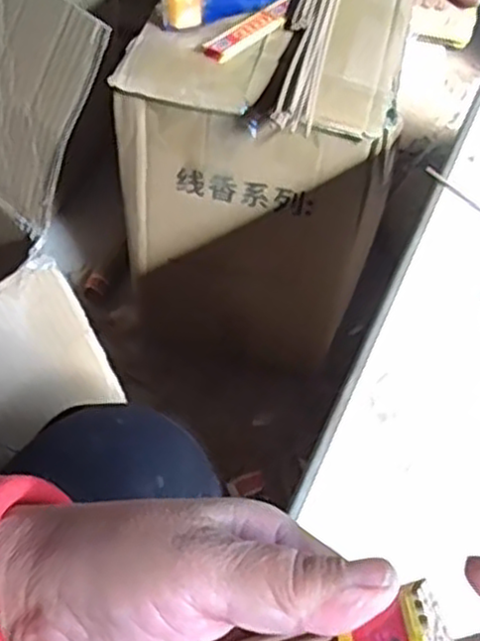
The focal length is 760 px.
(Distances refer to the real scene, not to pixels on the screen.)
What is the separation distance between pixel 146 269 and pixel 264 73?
0.921ft

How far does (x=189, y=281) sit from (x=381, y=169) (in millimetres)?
268

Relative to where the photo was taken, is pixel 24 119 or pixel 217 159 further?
pixel 217 159

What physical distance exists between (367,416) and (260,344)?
471mm

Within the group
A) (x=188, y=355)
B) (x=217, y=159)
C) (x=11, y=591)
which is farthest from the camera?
(x=188, y=355)

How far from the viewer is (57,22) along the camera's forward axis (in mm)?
524

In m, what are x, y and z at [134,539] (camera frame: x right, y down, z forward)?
(-0.028, 0.059, 0.199)

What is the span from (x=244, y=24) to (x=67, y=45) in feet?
0.93

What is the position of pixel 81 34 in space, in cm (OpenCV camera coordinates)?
(-10.6, -19.1, 51.5)

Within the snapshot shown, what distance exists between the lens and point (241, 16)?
0.77 meters

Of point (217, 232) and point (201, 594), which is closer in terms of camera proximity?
point (201, 594)

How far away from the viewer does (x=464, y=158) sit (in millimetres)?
642

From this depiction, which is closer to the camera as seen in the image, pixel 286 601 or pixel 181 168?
pixel 286 601

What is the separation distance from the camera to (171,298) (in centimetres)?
93.3

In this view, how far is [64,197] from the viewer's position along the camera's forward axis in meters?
1.15

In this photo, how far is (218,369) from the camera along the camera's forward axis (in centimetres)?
97.3

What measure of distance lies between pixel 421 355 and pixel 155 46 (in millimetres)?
432

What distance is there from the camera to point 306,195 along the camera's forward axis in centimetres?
78.8

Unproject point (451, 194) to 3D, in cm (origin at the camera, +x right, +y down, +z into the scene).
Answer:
(16.5, -9.7, 61.0)

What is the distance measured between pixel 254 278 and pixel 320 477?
455mm

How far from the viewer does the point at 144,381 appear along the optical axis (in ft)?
3.23

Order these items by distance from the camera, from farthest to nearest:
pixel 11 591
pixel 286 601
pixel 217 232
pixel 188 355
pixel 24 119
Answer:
pixel 188 355 > pixel 217 232 > pixel 24 119 > pixel 11 591 > pixel 286 601

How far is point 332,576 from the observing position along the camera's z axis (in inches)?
7.58
